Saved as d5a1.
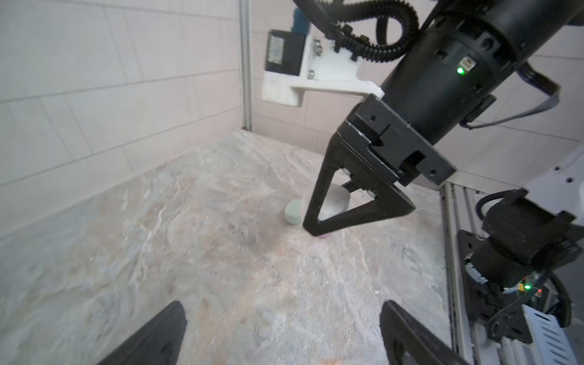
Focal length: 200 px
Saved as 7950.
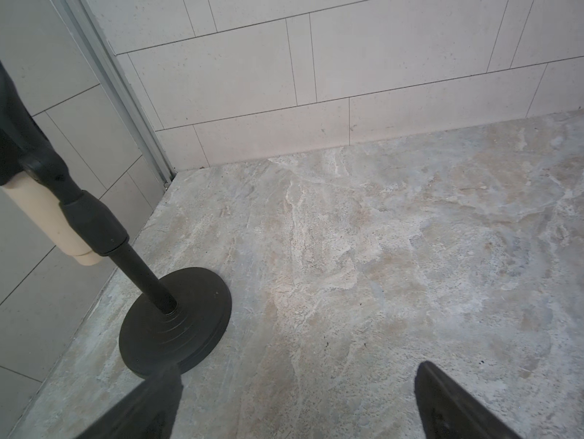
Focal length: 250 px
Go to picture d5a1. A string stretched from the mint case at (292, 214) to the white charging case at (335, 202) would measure 26.1 cm.
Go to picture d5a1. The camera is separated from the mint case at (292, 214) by 43.5 cm.
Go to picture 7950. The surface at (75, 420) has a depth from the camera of 20.5 cm.
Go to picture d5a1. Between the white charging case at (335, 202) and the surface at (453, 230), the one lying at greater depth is the surface at (453, 230).
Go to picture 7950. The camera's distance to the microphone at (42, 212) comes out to 16.1 cm.
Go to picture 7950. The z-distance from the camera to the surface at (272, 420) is 17.8 cm.
